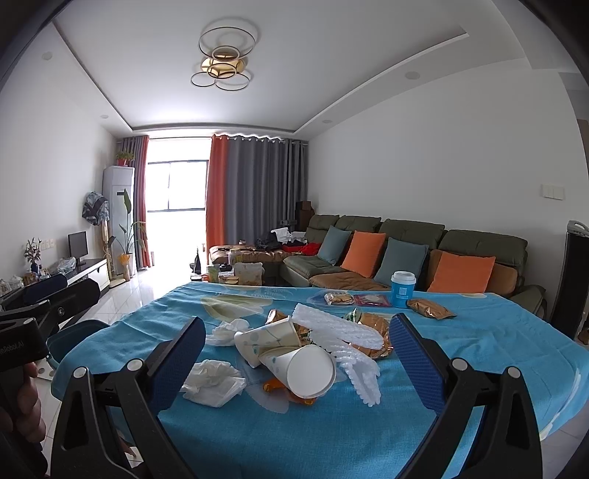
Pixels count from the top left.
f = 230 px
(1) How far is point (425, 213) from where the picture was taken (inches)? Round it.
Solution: 74in
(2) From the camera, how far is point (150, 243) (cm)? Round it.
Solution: 356cm
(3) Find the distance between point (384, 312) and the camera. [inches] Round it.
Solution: 18in
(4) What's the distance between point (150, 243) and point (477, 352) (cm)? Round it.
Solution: 448cm
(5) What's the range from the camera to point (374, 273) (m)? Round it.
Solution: 1.92m
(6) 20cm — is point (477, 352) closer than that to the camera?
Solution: No
